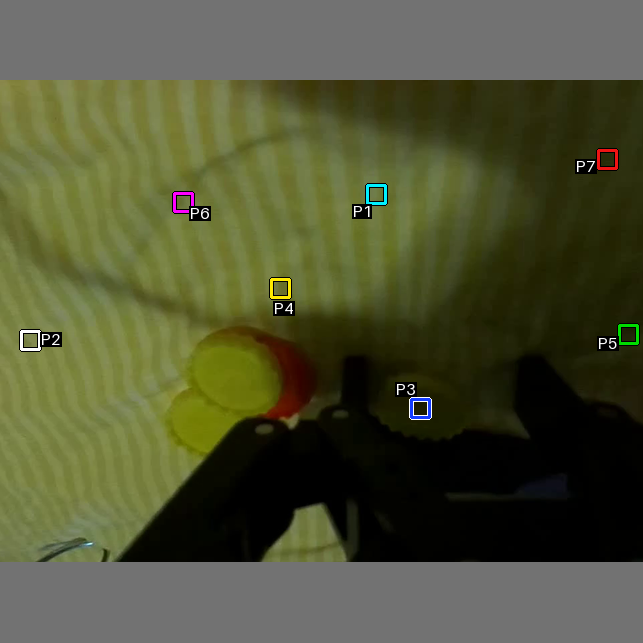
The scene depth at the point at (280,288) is 14.7 centimetres.
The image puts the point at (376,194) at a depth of 12.4 centimetres.
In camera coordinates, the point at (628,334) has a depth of 13.6 centimetres.
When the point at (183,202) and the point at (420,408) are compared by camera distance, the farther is the point at (420,408).
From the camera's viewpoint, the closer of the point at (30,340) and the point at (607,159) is the point at (607,159).
